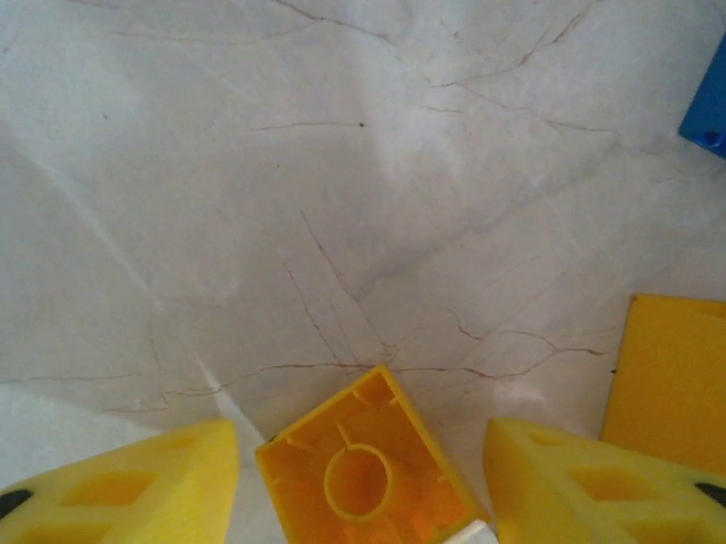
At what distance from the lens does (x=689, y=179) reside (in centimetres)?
9.9

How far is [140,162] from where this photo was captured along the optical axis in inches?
3.31

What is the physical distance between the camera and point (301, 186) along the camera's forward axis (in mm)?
89

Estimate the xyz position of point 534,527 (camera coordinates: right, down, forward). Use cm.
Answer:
(2.8, 3.9, 6.8)

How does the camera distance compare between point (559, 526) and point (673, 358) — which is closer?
point (559, 526)

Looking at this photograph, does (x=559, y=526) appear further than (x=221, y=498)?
No

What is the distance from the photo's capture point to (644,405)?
95mm

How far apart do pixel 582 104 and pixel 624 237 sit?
0.102 feet

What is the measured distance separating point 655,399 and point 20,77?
0.138 meters

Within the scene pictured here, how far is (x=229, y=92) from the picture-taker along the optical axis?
0.276ft

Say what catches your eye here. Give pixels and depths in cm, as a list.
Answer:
- upturned yellow brick (363,482): 8.3 cm

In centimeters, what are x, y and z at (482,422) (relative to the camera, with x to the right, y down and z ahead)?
(2.9, 3.5, 10.3)

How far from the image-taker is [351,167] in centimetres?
8.9

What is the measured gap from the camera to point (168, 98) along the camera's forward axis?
0.083 meters

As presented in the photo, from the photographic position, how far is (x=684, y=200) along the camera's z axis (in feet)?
0.329

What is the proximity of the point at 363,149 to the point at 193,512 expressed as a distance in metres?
0.071

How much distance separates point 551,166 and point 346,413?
67mm
